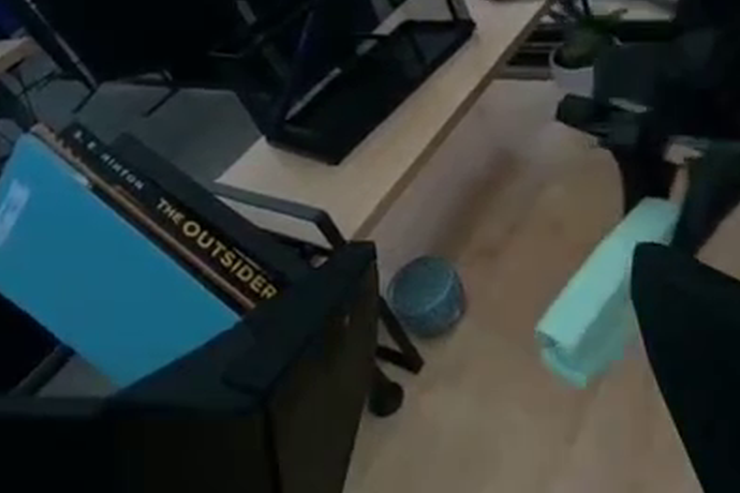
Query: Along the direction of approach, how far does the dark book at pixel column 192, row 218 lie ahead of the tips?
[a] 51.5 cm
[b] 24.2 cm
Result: b
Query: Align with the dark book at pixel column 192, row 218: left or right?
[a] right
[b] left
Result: b
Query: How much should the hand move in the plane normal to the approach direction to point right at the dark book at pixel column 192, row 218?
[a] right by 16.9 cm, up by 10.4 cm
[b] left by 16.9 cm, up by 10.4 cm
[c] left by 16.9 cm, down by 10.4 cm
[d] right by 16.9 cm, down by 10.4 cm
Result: c
